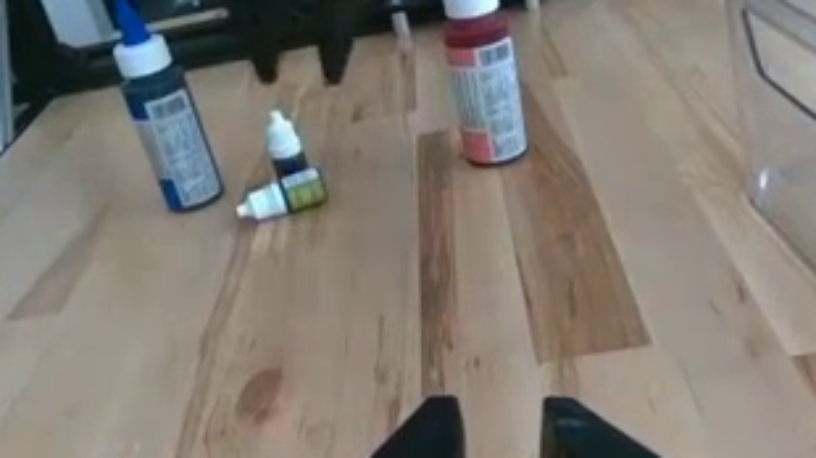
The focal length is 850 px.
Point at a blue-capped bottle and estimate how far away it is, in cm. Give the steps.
Location: (153, 80)
Endpoints: (129, 112), (189, 90)
Size in the image = sqrt((189 - 129)^2 + (112 - 90)^2) = 64 px
Physical size ≈ 3.4 cm
Depth = focal length * physical size / size in the image = 850 * 3.4 / 64 = 45.2 cm
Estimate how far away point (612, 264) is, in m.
0.367
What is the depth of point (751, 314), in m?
0.323
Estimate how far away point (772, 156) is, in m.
0.368
